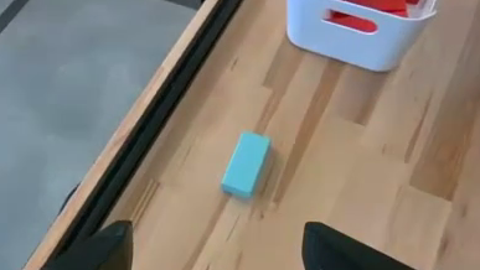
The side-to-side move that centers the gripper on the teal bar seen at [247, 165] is 4.4 centimetres right.
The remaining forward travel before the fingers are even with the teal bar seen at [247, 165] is 25.9 centimetres.
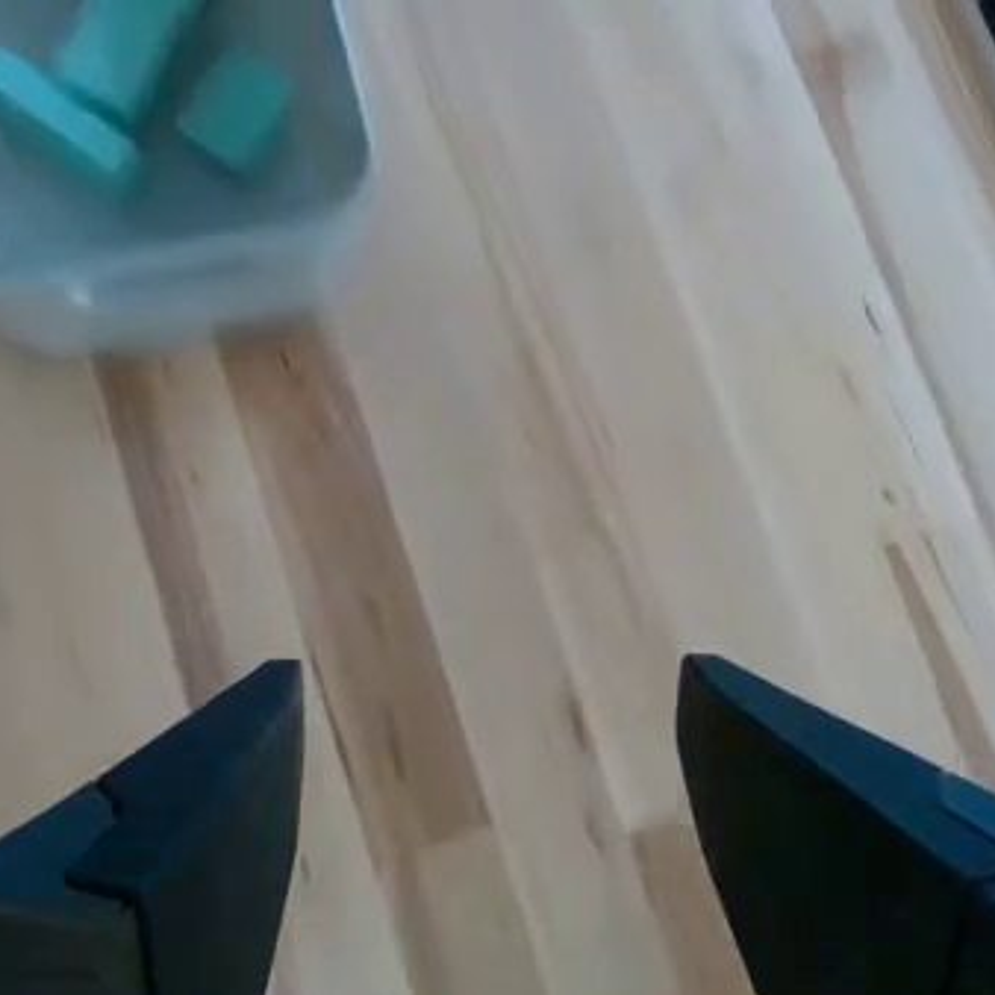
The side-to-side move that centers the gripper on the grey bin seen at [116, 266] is 9.6 centimetres left.
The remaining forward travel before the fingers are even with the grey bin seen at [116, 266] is 18.6 centimetres.
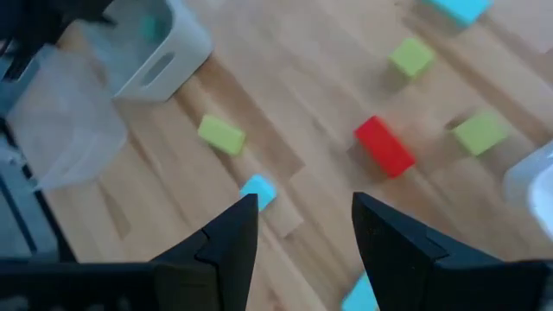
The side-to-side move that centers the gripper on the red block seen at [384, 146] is 9.3 centimetres right.
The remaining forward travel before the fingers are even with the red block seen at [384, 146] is 17.2 centimetres.
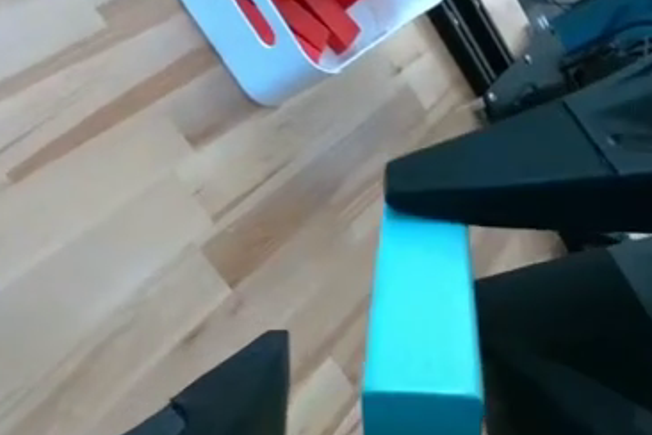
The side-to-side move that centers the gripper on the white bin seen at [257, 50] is 7.0 centimetres left.
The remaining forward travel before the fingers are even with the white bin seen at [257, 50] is 33.6 centimetres.
